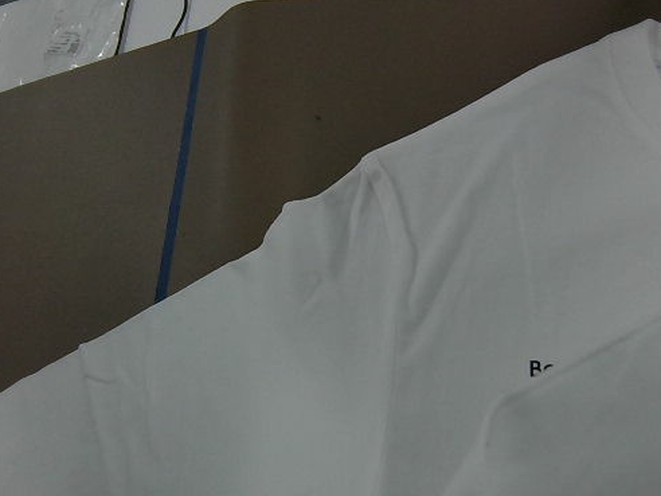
distance from camera to the surface at column 63, row 155?
1: 571 millimetres
2: 281 millimetres
Answer:
1
How much distance separates the camera from the surface at column 489, row 200?
1: 586 millimetres
2: 949 millimetres
3: 1539 millimetres
4: 361 millimetres
Answer:
4
Taking depth into account, what's the distance between the surface at column 269, row 446 and the surface at column 375, row 393?
1: 18 millimetres
2: 155 millimetres
3: 75 millimetres
4: 37 millimetres
Answer:
3
what is distance of the surface at column 70, row 265 to the camera
1: 944 millimetres
2: 1734 millimetres
3: 280 millimetres
4: 514 millimetres
Answer:
4
Looking at this photo, what's the depth of the surface at column 73, row 288?
1: 503 millimetres
2: 974 millimetres
Answer:
1
distance camera the surface at column 269, row 446
1: 1015 millimetres
2: 616 millimetres
3: 374 millimetres
Answer:
3
